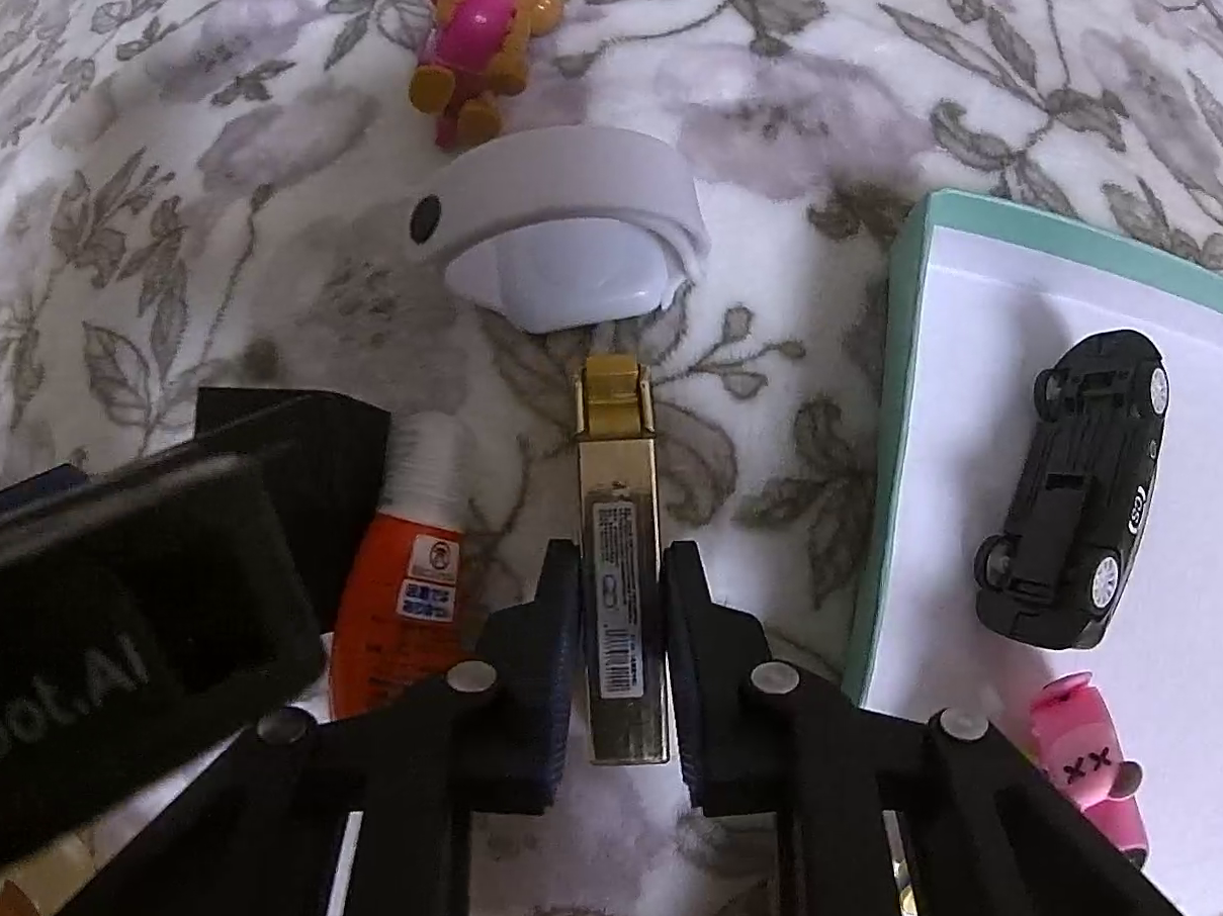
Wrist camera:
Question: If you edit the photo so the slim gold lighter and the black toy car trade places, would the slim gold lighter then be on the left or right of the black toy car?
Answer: right

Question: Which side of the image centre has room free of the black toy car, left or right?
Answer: left

